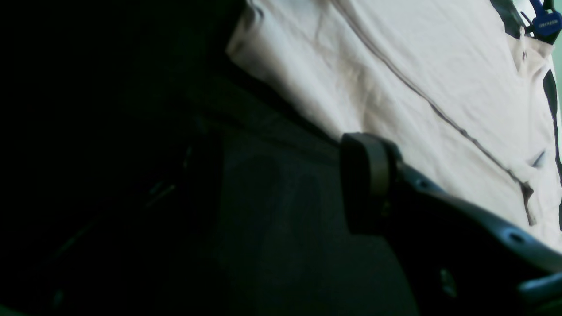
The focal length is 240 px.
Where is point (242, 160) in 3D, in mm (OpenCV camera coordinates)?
(-22, 2, 141)

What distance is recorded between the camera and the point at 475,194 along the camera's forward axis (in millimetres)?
277

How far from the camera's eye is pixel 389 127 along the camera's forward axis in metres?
0.209

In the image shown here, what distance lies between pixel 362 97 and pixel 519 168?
1.067 ft

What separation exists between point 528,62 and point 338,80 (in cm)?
48.3

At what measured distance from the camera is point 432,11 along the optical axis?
0.869 ft

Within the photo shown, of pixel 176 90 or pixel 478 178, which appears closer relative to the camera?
pixel 176 90

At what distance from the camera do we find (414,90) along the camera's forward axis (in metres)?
0.234

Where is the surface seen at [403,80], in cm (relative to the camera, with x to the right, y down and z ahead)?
(11.6, -7.4, 22.6)

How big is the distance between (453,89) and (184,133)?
11.65 inches

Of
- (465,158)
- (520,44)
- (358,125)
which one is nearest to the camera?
(358,125)

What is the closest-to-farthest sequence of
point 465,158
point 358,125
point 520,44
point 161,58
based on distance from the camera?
point 161,58 < point 358,125 < point 465,158 < point 520,44

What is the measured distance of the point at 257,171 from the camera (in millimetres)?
143

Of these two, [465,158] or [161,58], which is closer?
[161,58]

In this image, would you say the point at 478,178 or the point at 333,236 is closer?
the point at 333,236

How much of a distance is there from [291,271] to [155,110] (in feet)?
0.388

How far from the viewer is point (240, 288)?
133mm

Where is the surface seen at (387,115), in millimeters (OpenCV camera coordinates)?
(93, -37, 207)

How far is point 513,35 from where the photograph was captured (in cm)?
40.2

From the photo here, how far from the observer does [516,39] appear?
40.2 cm

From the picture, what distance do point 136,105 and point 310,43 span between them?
0.122 m

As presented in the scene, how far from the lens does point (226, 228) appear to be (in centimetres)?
13.3

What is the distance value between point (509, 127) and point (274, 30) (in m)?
0.395
